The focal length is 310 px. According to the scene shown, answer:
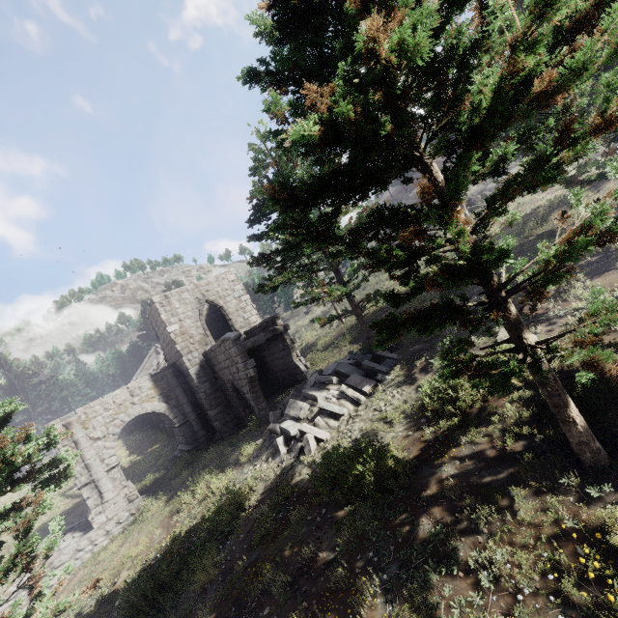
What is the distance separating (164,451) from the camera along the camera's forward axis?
24.9 metres

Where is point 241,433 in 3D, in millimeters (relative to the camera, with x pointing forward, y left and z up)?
(17797, 3865, -7147)

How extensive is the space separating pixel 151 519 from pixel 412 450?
13589mm

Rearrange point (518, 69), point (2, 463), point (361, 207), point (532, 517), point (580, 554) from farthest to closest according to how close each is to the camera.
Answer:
point (361, 207) > point (2, 463) > point (532, 517) > point (580, 554) > point (518, 69)

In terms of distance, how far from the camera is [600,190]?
61.1 ft

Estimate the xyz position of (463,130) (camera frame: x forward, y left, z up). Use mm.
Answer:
(3973, -1993, 2290)

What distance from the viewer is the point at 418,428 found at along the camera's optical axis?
789cm

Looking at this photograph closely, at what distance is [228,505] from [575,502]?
370 inches

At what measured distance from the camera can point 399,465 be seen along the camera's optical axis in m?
6.56

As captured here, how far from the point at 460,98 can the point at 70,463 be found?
12821 mm

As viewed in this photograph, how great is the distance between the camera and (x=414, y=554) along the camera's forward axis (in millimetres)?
4867

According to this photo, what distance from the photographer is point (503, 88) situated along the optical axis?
3.33 m

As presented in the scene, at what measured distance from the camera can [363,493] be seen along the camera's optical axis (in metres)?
6.81

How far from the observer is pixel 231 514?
10094 millimetres

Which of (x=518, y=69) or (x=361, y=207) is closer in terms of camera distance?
(x=518, y=69)

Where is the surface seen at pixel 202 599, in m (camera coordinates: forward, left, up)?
(7.29, 2.52, -6.85)

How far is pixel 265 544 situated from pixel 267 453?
15.8 ft

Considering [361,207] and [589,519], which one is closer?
[589,519]

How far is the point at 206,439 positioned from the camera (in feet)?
67.0

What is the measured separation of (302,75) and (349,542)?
26.6ft

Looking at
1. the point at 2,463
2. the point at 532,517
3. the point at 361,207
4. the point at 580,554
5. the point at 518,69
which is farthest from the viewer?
the point at 361,207

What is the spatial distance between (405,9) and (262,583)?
9.90 metres

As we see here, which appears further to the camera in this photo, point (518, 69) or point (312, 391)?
point (312, 391)
